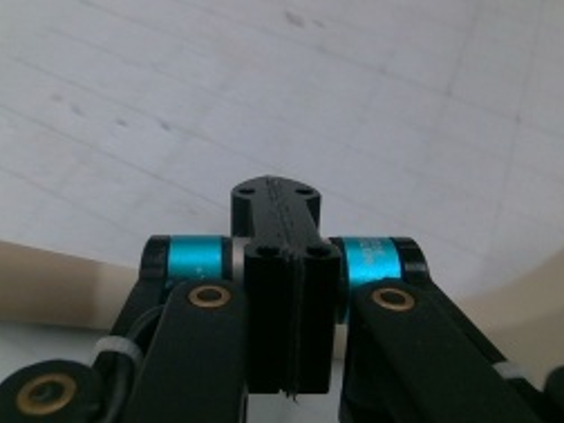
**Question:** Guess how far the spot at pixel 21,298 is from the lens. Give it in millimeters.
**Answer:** 110 mm.

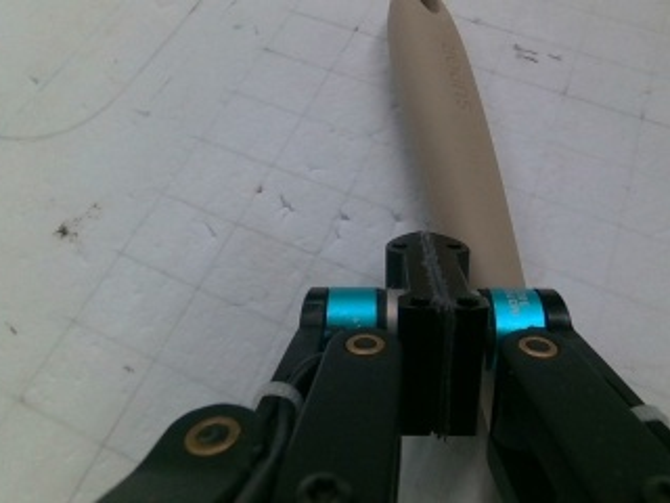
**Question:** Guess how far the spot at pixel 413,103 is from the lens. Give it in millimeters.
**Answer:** 105 mm.

